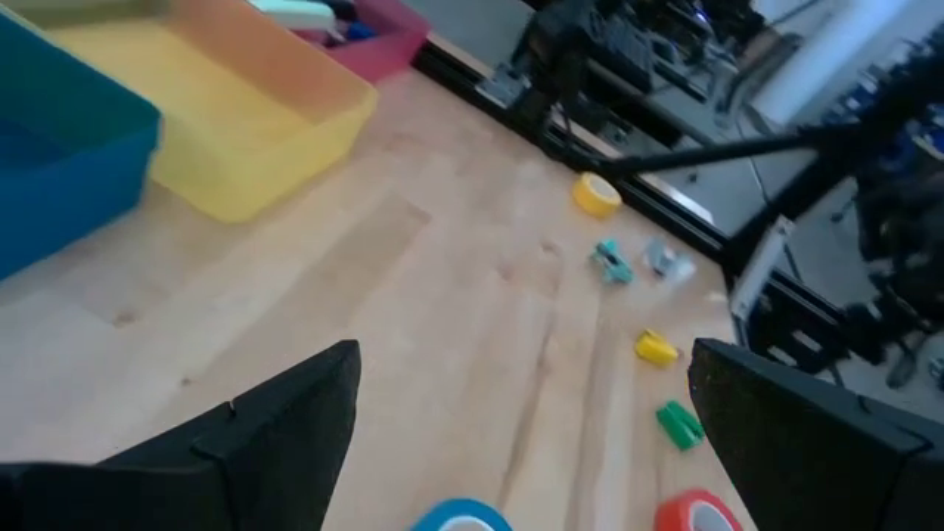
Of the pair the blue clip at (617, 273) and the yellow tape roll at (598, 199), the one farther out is the yellow tape roll.
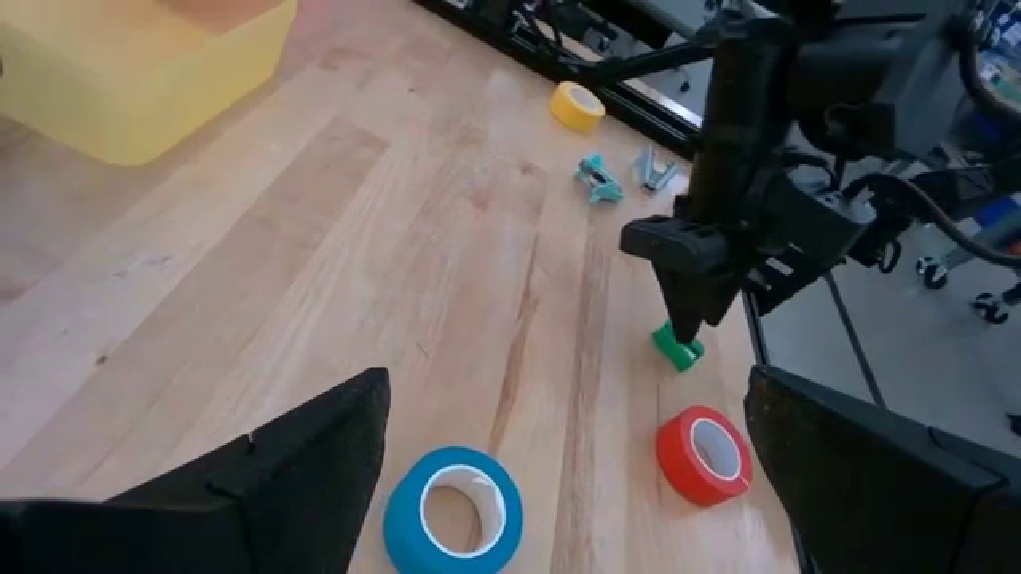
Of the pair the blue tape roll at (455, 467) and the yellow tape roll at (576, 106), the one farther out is the yellow tape roll.
